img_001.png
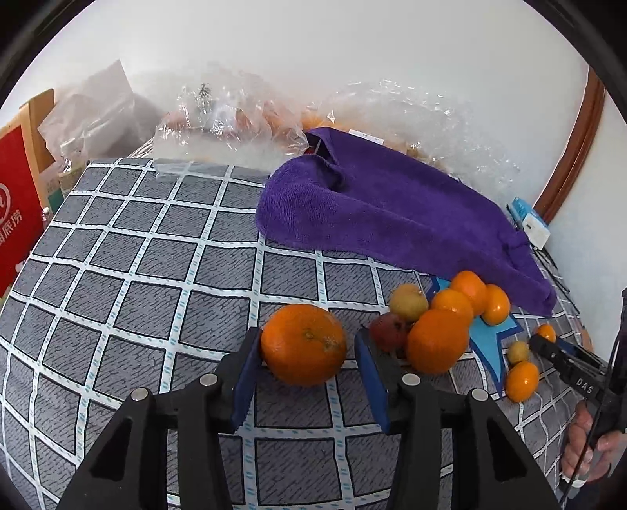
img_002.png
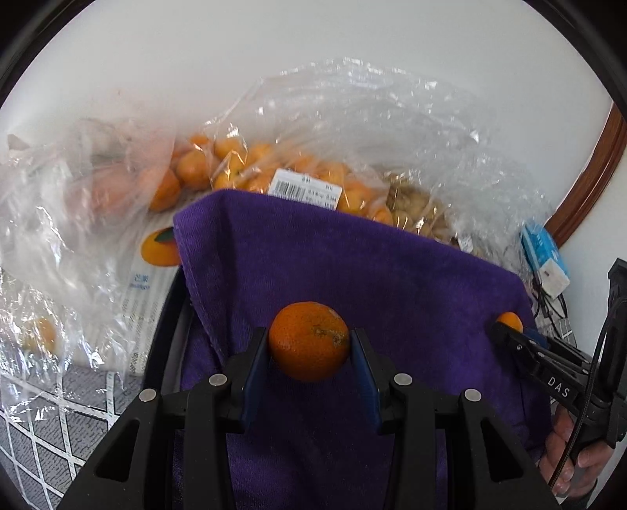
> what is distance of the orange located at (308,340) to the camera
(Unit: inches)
Maybe 4.0 inches.
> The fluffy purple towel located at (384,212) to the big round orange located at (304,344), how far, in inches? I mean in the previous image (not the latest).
Roughly 4.5 inches.
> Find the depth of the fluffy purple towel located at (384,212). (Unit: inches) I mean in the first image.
It's 6.5 inches away.
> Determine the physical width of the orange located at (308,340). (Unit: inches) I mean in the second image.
Probably around 1.5 inches.
